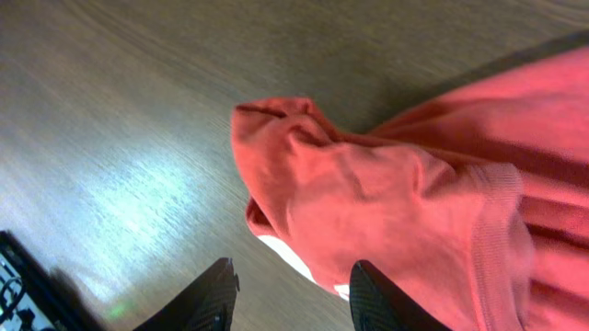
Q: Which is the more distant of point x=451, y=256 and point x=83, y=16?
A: point x=83, y=16
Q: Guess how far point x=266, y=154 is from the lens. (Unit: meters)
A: around 0.182 m
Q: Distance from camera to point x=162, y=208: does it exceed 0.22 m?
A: yes
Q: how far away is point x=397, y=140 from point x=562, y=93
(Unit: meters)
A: around 0.099 m
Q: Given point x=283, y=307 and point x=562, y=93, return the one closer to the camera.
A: point x=562, y=93
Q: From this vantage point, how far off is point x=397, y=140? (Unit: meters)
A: around 0.211 m
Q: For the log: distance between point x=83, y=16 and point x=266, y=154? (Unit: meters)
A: around 0.333 m
